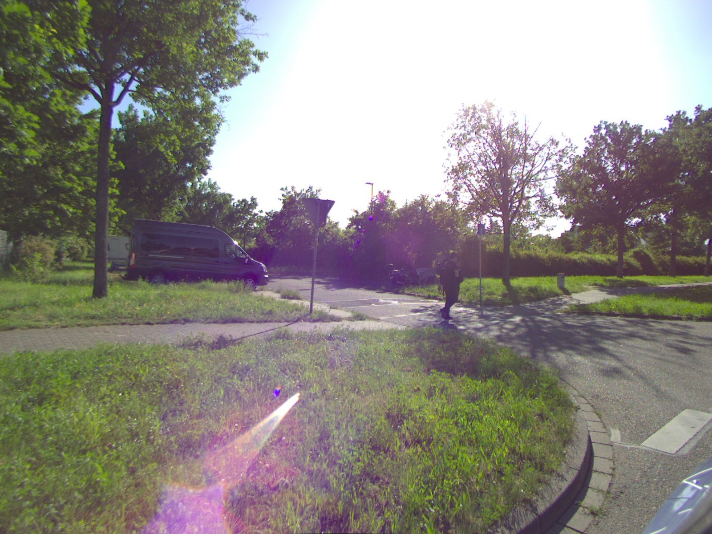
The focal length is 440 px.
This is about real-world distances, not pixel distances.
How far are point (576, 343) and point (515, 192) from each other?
14522 millimetres

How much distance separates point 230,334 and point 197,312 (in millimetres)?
1913

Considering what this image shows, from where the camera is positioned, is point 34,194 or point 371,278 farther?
point 371,278

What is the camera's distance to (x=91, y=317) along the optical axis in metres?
7.75

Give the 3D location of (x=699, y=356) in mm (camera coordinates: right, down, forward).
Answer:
(5627, 1404, 7447)

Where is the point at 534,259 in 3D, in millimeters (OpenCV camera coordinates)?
(14711, -583, 37011)

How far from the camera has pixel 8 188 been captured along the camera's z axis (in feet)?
54.2

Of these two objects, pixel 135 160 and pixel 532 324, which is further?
pixel 135 160

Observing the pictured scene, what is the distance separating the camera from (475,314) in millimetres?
12689

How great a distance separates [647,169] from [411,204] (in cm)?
1598

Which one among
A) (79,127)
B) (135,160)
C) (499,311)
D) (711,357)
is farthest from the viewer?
(135,160)

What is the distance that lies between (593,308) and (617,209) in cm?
1762

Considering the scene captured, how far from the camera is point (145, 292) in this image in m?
11.2

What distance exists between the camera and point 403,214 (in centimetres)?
3243

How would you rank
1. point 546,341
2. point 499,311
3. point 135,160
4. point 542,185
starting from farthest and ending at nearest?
point 135,160 → point 542,185 → point 499,311 → point 546,341

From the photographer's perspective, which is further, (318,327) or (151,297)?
(151,297)

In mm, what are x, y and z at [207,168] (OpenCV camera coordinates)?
(-10716, -6803, 31345)

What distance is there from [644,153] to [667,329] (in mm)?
24136

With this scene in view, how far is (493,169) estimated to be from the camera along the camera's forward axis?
23.9m

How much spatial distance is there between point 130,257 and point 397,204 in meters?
22.1

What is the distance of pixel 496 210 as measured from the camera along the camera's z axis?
2293 cm

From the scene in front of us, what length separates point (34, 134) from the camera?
3380 mm

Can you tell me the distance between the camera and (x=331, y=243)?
1525 inches
